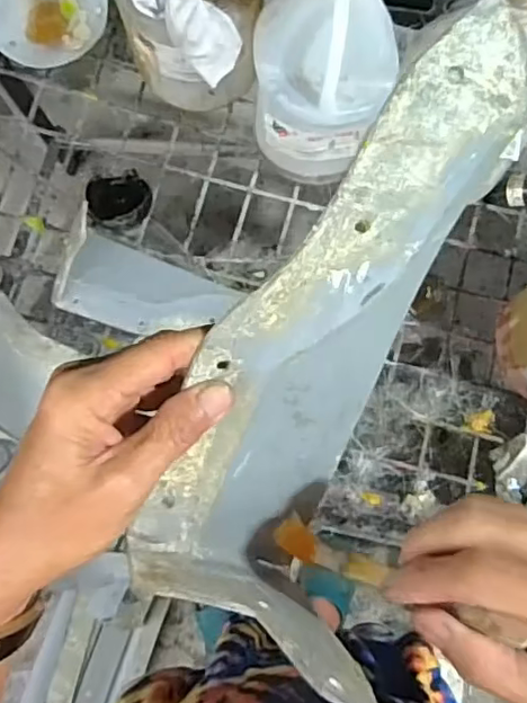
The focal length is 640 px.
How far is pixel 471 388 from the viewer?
0.742m

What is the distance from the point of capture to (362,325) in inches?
11.33

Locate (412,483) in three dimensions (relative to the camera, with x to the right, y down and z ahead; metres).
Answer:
(0.171, 0.150, 0.714)

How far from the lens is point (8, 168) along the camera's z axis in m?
0.802

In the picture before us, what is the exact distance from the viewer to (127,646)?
137.2 centimetres

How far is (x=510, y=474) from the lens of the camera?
67.9 cm

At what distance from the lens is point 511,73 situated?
0.782 feet

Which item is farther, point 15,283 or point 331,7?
point 15,283

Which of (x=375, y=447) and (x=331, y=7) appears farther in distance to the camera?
(x=375, y=447)

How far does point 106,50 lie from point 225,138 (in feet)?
0.639

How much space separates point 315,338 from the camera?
0.283m

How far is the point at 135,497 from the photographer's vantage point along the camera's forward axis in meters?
0.262

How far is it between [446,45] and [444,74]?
0.011 m

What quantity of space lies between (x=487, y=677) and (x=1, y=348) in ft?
2.059

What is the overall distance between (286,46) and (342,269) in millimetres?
419

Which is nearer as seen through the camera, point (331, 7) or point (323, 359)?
point (323, 359)

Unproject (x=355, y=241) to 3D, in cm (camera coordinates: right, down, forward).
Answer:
(3.9, -4.5, 26.2)

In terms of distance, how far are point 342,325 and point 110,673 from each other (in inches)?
52.23

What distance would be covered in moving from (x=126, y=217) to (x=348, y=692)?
2.020 ft

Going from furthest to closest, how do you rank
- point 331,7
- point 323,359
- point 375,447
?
point 375,447 → point 331,7 → point 323,359

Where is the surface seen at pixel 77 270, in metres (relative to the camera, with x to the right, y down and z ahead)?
(-0.218, -0.095, 0.767)

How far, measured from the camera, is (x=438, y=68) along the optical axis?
0.794 feet

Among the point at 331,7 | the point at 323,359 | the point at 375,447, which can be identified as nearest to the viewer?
the point at 323,359
